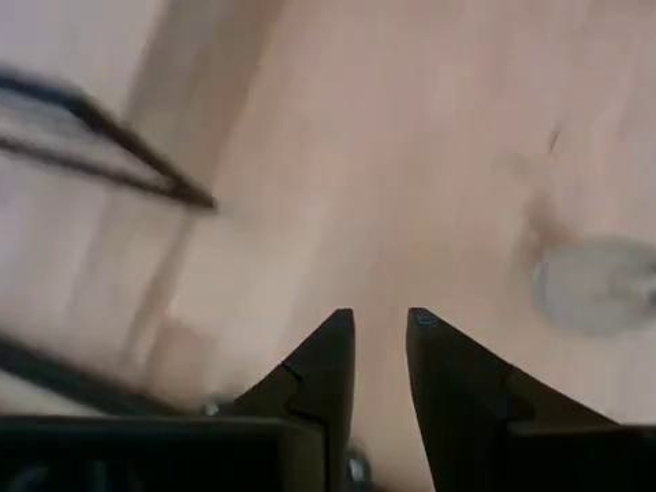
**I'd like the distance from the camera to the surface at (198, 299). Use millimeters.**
330 mm

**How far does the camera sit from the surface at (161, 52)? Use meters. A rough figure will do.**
0.36 m

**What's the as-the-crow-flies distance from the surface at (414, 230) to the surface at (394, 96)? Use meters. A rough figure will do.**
0.11 m

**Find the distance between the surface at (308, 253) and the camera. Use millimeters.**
331 mm

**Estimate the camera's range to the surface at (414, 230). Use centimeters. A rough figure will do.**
33 cm

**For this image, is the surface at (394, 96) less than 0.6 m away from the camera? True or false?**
True

